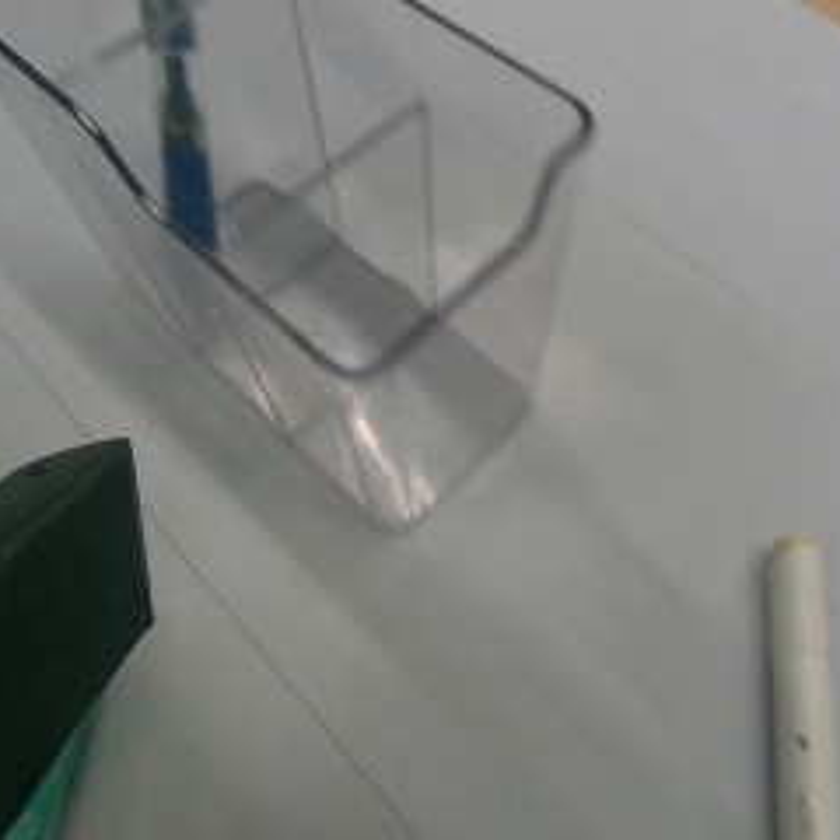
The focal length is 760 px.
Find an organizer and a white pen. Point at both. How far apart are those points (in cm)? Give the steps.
Organizer: at (355, 299), depth ≈ 23.4 cm
White pen: at (792, 572), depth ≈ 18.3 cm
Gap across the image ≈ 13.4 cm
Depth gap = 23.4 − 18.3 = 5.1 cm
Total distance = √(gap across the image² + depth gap²) = √(13.4² + 5.1²) = 14.3 cm
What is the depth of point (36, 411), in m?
0.219
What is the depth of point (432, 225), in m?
0.189
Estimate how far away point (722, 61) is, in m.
0.279
